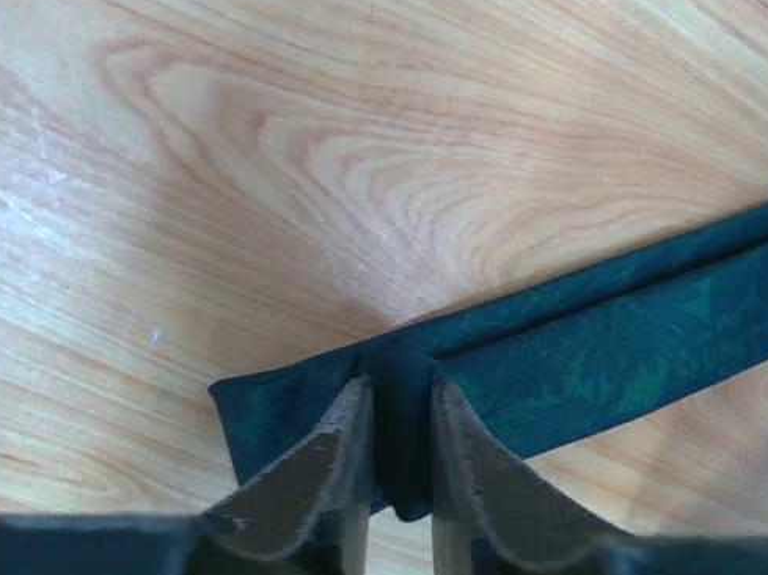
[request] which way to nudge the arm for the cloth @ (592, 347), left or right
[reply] right
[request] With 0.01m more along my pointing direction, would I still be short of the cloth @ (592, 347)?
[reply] yes
